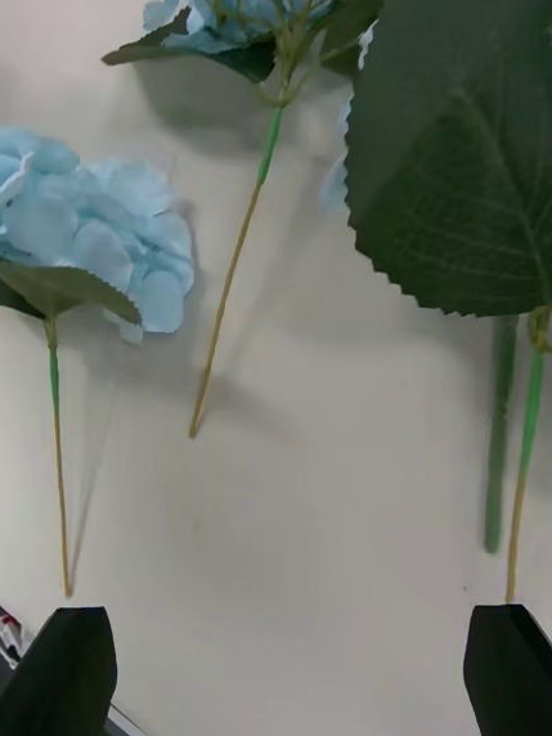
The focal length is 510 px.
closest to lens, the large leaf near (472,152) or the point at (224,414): The large leaf near (472,152).
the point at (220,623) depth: 286 mm.
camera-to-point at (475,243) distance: 146 mm.
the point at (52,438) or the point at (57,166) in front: The point at (57,166).
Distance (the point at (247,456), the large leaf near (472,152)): 187 mm.
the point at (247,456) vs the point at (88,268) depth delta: 37 mm.
